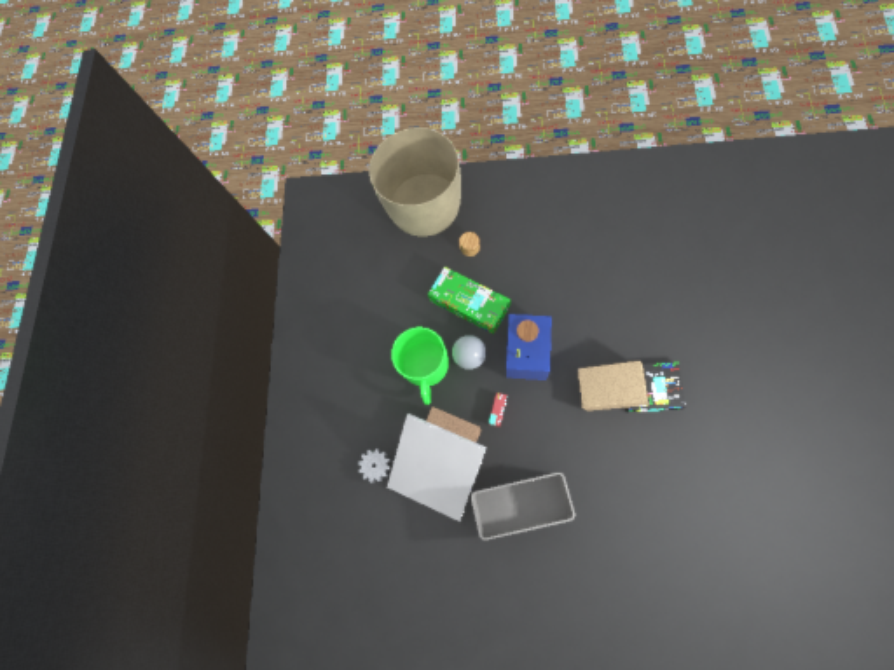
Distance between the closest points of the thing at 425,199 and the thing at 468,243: 3.8 cm
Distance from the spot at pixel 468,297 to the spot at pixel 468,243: 10.7 cm
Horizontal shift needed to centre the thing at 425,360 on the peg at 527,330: 17.8 cm
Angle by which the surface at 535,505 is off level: 0°
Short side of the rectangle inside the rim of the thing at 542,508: 6.3 cm
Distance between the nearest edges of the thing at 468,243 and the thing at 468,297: 4.9 cm
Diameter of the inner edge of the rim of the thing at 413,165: 15.0 cm
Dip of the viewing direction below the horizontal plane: 72°
